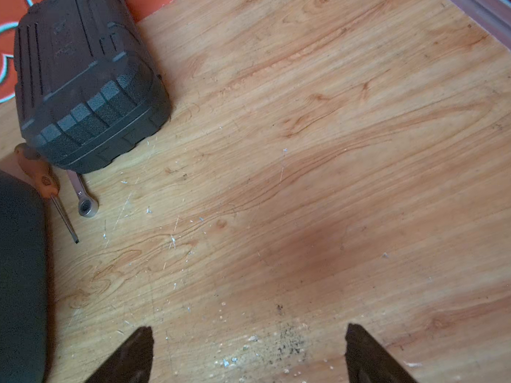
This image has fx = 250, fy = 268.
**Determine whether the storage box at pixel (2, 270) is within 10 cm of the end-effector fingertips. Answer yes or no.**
no

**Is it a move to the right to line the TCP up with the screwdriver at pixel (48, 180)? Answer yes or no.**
no

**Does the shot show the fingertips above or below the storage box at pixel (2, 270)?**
below

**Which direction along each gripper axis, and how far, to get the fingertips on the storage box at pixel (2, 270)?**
19.8 cm left, 4.6 cm down and 8.6 cm forward

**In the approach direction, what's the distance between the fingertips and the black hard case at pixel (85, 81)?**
18.3 cm

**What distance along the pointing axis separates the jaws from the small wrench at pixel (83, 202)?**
16.7 cm

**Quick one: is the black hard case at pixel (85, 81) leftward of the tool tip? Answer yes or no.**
yes

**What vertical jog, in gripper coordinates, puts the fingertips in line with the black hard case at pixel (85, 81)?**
7.8 cm up

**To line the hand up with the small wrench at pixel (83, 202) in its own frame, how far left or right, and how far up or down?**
17.9 cm left and 3.0 cm down

